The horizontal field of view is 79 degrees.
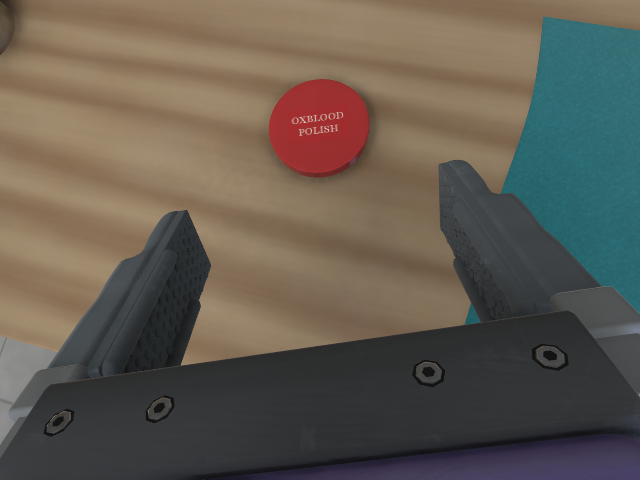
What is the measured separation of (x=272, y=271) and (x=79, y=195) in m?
0.169

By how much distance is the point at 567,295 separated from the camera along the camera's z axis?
3.03 inches

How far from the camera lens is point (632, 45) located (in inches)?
10.85

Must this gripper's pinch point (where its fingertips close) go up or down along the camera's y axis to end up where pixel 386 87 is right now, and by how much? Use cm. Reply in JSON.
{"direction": "up", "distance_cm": 10.6}

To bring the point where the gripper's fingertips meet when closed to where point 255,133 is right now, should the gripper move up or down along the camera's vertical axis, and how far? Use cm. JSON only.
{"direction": "up", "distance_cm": 7.3}

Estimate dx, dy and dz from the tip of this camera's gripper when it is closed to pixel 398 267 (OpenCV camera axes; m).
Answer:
(0.055, 0.027, 0.113)

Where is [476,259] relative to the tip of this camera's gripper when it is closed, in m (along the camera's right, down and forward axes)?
(0.047, 0.014, -0.039)

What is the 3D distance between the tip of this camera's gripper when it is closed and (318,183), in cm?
13.6

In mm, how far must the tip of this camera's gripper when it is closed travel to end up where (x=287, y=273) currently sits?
128

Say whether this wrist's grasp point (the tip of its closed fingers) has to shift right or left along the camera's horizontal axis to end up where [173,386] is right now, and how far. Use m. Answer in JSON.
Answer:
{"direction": "left", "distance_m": 0.023}

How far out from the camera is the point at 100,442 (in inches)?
2.38

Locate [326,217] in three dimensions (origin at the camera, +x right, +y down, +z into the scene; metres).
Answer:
(0.005, -0.016, 0.280)

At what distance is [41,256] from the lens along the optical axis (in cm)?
30.2

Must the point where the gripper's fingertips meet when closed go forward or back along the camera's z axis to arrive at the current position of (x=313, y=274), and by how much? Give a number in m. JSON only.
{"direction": "forward", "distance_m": 0.120}

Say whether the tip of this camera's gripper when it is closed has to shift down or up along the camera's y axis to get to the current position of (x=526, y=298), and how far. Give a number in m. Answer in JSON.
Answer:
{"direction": "down", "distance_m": 0.021}

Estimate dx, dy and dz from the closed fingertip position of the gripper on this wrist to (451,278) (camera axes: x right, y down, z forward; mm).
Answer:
(89, 34, 108)

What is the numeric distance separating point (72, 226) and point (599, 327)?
13.28 inches

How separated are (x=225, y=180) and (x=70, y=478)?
0.254m

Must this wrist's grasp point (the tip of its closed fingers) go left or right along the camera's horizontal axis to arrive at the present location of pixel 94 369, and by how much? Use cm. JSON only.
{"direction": "left", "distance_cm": 4.9}

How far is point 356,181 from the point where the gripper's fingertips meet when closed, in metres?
0.136
